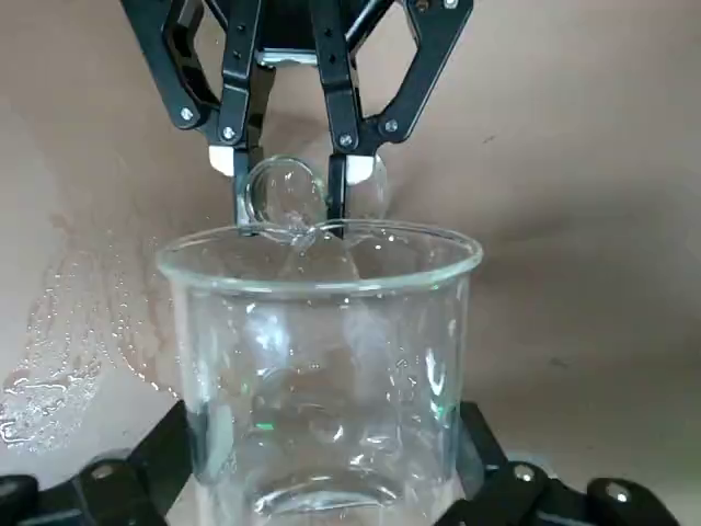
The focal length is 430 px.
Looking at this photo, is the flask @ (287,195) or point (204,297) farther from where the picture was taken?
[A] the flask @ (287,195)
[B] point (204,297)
[A]
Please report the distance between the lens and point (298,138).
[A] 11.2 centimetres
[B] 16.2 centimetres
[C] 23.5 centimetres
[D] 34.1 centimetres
[D]
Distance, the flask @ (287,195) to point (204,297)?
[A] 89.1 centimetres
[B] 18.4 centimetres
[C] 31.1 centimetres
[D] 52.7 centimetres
[B]
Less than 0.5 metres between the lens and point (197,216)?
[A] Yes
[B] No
[A]
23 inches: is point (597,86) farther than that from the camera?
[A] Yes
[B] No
[B]
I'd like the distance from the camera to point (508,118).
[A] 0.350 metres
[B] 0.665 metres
[A]
